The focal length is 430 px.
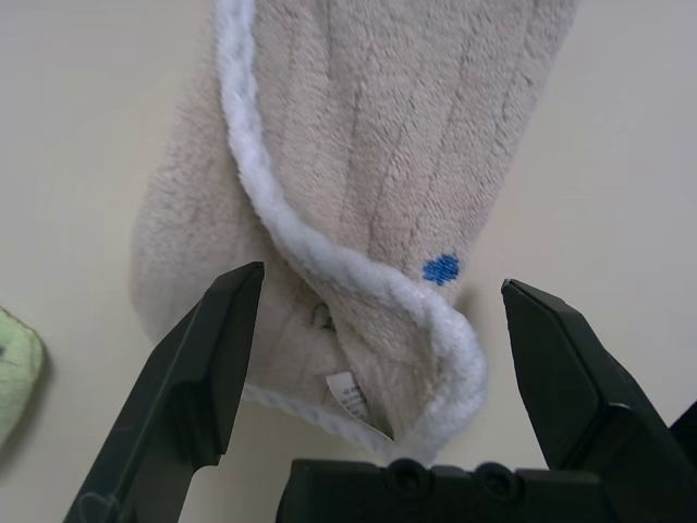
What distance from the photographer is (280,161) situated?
0.15 m

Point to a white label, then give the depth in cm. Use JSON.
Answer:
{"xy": [351, 390], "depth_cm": 17.0}

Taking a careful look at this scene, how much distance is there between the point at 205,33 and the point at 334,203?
0.07m

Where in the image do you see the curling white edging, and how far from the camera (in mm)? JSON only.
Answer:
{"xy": [328, 263], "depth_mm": 149}

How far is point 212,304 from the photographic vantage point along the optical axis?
100mm

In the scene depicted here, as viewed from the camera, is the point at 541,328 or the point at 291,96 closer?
the point at 541,328

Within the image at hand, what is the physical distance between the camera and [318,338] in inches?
6.36

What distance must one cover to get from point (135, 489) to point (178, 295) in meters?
0.13

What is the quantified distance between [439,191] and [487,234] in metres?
0.02

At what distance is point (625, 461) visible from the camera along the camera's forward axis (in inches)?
3.08

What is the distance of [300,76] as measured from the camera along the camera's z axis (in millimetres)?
143

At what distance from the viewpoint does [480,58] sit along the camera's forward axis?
0.429 feet

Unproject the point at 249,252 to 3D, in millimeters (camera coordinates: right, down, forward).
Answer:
(-36, -4, 156)

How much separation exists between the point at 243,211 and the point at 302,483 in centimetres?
10.8

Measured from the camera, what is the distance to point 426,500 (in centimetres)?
6.1

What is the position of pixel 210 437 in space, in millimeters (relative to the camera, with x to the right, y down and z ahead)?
(-29, 36, 89)

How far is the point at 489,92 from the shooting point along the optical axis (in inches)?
5.26

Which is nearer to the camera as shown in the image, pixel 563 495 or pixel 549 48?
pixel 563 495
